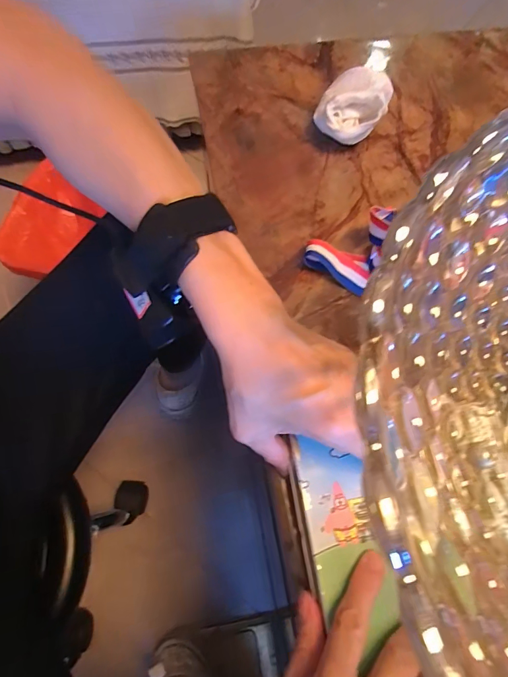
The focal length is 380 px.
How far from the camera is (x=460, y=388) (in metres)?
0.18

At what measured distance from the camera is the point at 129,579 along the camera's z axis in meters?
0.60

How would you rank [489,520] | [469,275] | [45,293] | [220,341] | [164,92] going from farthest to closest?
[164,92]
[45,293]
[220,341]
[469,275]
[489,520]

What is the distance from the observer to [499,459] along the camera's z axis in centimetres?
17.5

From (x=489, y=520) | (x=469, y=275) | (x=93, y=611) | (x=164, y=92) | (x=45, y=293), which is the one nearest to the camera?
(x=489, y=520)

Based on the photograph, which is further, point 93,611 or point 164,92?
point 164,92

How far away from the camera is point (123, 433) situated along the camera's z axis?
67.5 cm

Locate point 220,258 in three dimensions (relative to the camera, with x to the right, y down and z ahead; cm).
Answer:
(-1.8, -4.3, 20.8)

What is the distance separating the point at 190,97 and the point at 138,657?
1012 millimetres

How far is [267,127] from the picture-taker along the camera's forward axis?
1.364 feet

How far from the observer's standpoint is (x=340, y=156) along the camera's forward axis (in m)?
0.40

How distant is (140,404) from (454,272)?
60.7 centimetres

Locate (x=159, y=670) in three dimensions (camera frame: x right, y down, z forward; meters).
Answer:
(-0.119, 0.421, 0.484)

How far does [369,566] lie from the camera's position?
220 mm

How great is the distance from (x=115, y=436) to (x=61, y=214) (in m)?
0.40

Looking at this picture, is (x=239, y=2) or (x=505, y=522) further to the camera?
(x=239, y=2)

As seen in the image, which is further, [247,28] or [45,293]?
[247,28]

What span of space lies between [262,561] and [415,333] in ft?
1.97

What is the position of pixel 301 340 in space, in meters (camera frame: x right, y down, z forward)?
(0.027, 0.001, 0.218)

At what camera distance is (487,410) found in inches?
7.18

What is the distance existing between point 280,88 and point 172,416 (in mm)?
528

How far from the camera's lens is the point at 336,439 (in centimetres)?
20.6

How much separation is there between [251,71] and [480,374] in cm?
44.0
